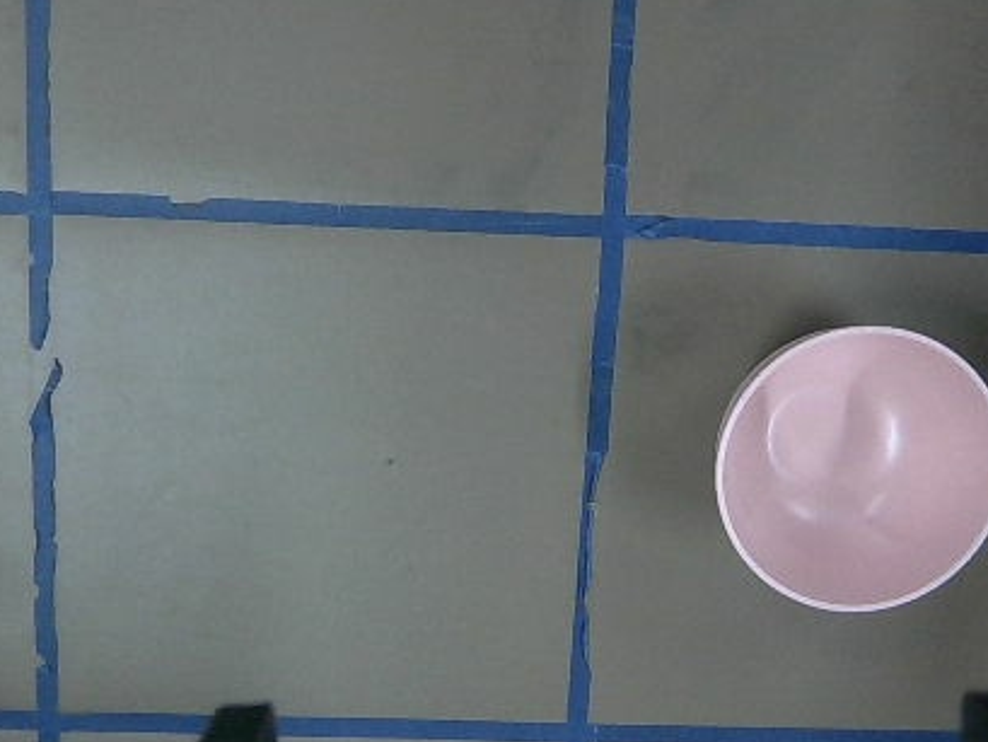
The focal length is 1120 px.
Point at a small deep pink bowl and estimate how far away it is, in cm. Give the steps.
Pixel: (866, 436)
Opposite edges: (861, 327), (861, 610)
Span in the image = 610 - 327 = 283 px
Physical span: about 11.8 cm
Distance from the camera = focal length * physical span / span in the image = 1120 * 11.8 / 283 = 46.7 cm
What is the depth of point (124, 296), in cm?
47.6
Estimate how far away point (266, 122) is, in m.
0.467
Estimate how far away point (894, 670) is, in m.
0.522
